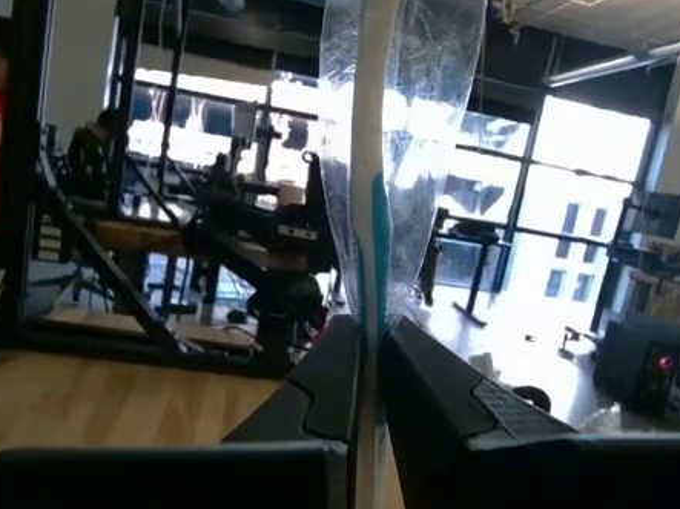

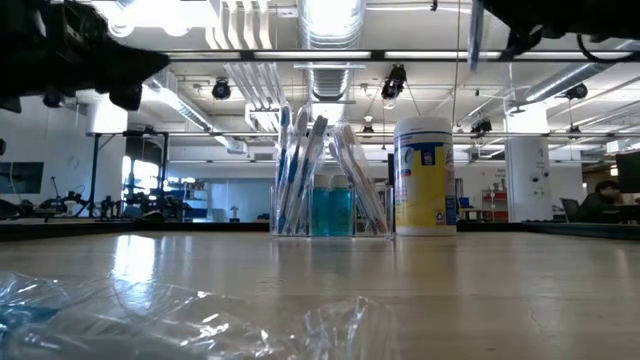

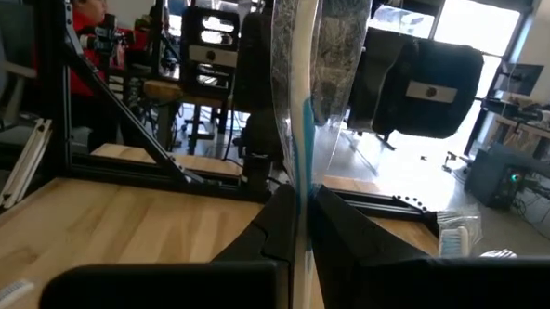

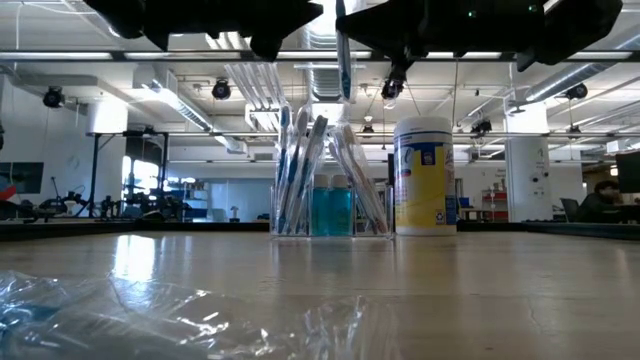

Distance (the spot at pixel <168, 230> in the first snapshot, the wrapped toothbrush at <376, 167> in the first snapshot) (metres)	1.7
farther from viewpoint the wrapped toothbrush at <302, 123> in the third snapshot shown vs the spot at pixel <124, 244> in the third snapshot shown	spot at pixel <124, 244> in the third snapshot shown
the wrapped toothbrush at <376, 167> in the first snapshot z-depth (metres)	0.1
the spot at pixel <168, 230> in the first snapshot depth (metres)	1.7
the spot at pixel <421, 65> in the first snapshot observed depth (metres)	0.1
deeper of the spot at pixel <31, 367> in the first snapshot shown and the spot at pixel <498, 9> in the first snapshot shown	spot at pixel <498, 9> in the first snapshot shown
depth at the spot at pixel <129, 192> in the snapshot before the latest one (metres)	0.5
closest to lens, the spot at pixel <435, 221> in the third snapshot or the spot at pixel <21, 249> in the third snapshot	spot at pixel <21, 249> in the third snapshot
